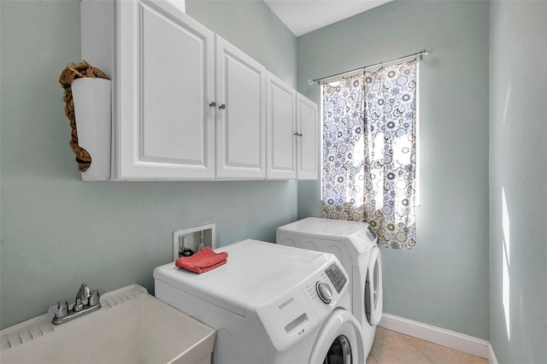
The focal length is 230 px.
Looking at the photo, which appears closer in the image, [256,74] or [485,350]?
[256,74]

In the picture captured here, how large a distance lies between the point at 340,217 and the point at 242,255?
142 centimetres

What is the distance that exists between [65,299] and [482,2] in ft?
11.0

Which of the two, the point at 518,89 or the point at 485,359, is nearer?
the point at 518,89

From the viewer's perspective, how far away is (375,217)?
226 centimetres

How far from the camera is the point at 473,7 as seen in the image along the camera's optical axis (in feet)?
6.25

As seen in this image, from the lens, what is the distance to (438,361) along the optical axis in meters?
1.86

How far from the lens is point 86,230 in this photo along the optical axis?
3.38ft

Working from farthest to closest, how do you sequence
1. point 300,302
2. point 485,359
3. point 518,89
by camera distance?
point 485,359 > point 518,89 > point 300,302

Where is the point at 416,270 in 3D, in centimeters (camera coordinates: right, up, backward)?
(132, -82, -214)

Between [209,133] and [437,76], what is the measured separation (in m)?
2.11

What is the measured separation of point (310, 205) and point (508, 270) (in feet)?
5.45

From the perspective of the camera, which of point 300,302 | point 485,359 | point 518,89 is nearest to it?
point 300,302

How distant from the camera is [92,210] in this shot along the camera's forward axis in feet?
3.44

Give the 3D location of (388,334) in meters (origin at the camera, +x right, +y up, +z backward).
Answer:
(1.08, -1.43, -2.17)

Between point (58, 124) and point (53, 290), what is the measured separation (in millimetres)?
680

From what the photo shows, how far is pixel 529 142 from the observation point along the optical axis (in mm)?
1095

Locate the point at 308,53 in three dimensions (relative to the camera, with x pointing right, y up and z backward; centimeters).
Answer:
(42, 153, -276)

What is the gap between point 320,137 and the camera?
263 centimetres

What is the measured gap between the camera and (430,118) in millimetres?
2090

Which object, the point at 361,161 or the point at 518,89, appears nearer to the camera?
the point at 518,89

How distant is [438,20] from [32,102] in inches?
114

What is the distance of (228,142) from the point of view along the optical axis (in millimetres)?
1282
